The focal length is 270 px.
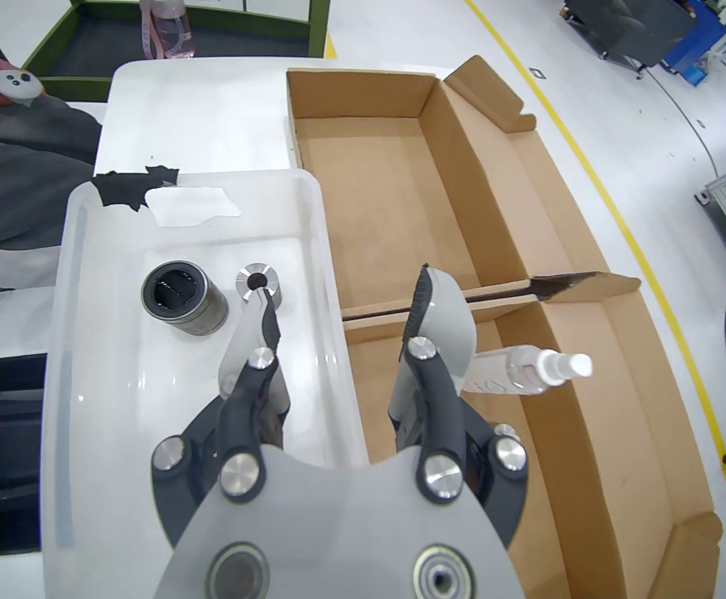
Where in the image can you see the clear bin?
[57, 341]

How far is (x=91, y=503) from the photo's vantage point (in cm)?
18.2

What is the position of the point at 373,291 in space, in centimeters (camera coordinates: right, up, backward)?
(2.1, -0.3, -31.5)

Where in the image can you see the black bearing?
[181,304]

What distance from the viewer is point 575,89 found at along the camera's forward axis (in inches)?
72.27

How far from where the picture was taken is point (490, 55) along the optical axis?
67.75 inches

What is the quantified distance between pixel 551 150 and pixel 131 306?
78.03 inches

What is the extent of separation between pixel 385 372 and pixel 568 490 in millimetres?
216

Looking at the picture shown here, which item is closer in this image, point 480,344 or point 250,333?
point 250,333

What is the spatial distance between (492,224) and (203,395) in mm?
360

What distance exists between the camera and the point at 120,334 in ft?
0.824

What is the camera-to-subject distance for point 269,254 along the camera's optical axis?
0.313m

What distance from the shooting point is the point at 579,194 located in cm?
139.3

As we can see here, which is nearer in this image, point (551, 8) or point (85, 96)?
point (85, 96)

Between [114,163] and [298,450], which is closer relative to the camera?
[298,450]

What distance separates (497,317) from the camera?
1.053 ft

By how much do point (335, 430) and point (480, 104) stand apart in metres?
0.510

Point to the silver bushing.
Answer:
(257, 281)

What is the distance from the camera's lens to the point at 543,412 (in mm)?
273

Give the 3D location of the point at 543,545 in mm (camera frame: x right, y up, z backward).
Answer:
(196, -265, -252)
